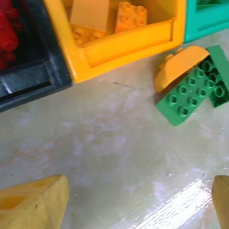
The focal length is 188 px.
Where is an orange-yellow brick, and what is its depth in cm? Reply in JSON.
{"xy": [178, 66], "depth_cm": 18.5}
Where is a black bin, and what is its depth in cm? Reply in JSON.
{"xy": [28, 81], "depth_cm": 13.3}
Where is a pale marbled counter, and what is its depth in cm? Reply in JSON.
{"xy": [104, 143], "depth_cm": 17.7}
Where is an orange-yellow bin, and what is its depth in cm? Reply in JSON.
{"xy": [123, 45], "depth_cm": 16.2}
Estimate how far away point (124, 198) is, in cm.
16.8
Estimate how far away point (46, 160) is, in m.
0.16
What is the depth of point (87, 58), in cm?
14.6
